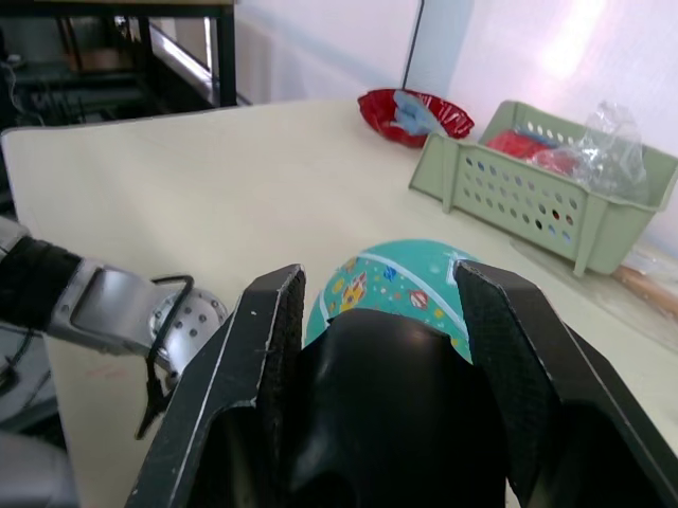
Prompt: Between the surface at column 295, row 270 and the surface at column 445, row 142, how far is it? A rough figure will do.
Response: Roughly 54cm

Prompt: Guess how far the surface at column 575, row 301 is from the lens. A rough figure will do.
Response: Roughly 51cm

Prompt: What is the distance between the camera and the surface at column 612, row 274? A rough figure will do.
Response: Roughly 54cm

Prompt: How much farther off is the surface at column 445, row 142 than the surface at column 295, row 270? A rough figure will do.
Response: Roughly 49cm

